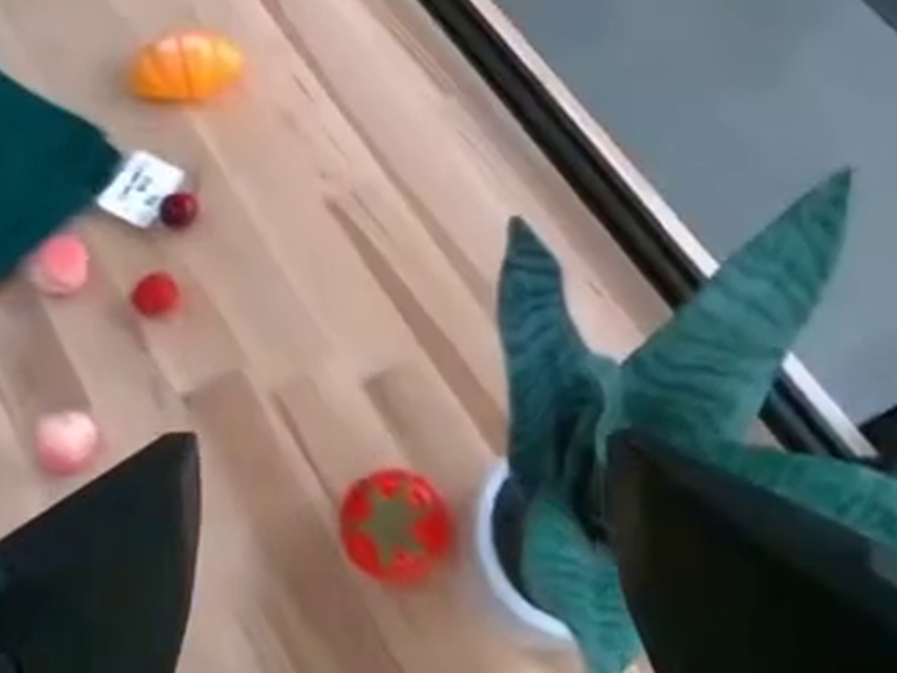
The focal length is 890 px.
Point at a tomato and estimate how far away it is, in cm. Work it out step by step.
Pixel: (389, 523)
Endpoints: (396, 469), (396, 584)
Apparent span = 584 - 469 = 115 px
Physical span ≈ 5.5 cm
Distance = focal length * physical span / apparent span = 890 * 5.5 / 115 = 42.6 cm
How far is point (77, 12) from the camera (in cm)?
61.9
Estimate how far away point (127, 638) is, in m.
0.08
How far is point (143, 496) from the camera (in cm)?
8.6
